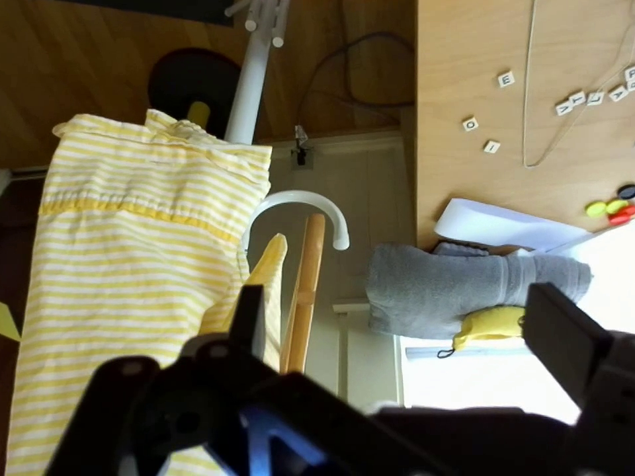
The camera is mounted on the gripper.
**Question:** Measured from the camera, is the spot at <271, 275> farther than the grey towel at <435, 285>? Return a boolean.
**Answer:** False

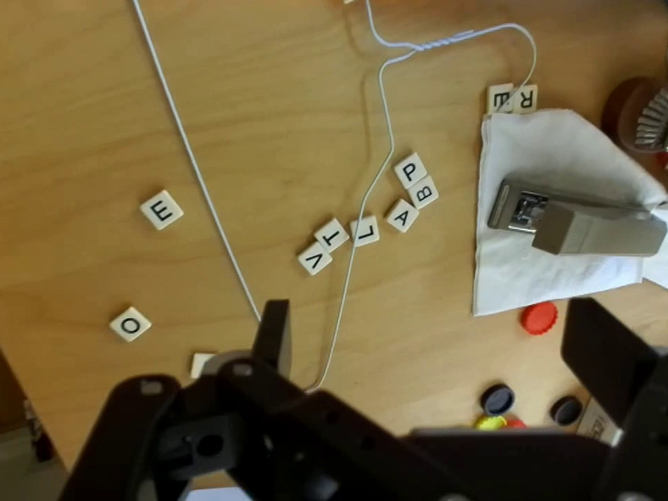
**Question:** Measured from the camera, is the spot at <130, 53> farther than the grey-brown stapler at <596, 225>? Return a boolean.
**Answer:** False

